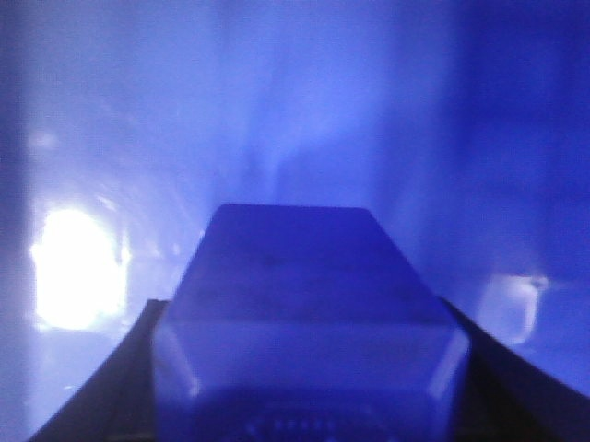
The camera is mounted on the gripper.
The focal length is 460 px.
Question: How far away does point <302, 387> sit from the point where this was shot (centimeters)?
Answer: 6.8 centimeters.

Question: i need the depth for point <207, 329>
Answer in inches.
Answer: 2.8 inches.

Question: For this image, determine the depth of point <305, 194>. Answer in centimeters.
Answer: 17.1 centimeters.

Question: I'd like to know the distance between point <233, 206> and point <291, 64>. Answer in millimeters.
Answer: 57 millimeters.

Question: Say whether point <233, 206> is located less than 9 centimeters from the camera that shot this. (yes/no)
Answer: No.

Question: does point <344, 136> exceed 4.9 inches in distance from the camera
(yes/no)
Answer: Yes.

